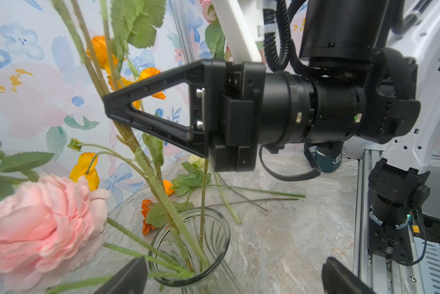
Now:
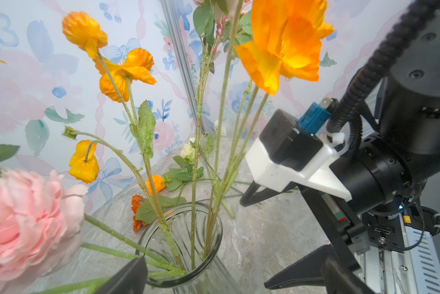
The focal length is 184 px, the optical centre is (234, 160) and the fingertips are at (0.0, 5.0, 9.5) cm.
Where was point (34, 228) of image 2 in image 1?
[69, 226]
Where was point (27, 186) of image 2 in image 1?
[61, 189]
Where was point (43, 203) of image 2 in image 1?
[75, 204]
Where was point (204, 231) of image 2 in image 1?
[212, 235]
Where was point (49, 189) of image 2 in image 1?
[79, 192]
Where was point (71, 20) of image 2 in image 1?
[94, 42]
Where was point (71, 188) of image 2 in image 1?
[95, 191]
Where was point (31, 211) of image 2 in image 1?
[65, 211]
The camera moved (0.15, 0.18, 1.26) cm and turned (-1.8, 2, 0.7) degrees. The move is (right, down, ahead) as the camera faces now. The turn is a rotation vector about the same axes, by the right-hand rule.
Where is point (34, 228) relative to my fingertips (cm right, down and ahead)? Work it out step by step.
In image 1: (69, 226)
Lens distortion: small
Without the rotation = (69, 226) rotated by (1.8, -2, -0.7) degrees = (60, 224)
Parallax in x = 60 - 34 = 26 px
Pixels from centre = 60 - 234 = -174 px
Depth = (focal length × move right - pixels from centre × move ahead) / parallax = (184 × 0.15 - (-174) × 1.26) / 26 = (27.6 - (-219.24)) / 26 = 246.84 / 26 = 9.5 cm
Right of the camera ≈ -10.3 cm
Down from the camera ≈ 3.3 cm
From the fingertips = (right, down, depth) - fingertips = (-10.3, 3.3, 9.5) - (0.0, 5.0, 9.5) = (-10.3, -1.7, 0.0) cm
Between the fingers? no
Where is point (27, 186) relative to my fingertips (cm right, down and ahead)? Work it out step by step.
In image 1: (61, 189)
Lens distortion: small
Without the rotation = (61, 189) rotated by (1.8, -2, -0.7) degrees = (50, 186)
Parallax in x = 50 - 27 = 23 px
Pixels from centre = 50 - 234 = -184 px
Depth = (focal length × move right - pixels from centre × move ahead) / parallax = (184 × 0.15 - (-184) × 1.26) / 23 = (27.6 - (-231.84)) / 23 = 259.44 / 23 = 11.3 cm
Right of the camera = (x - centre x) × depth / focal length = (27 - 234) × 11.3 / 184 = -12.7 cm
Down from the camera = (y - centre y) × depth / focal length = (186 - 160) × 11.3 / 184 = 1.6 cm
From the fingertips = (right, down, depth) - fingertips = (-12.7, 1.6, 11.3) - (0.0, 5.0, 9.5) = (-12.7, -3.4, 1.8) cm
Between the fingers? no
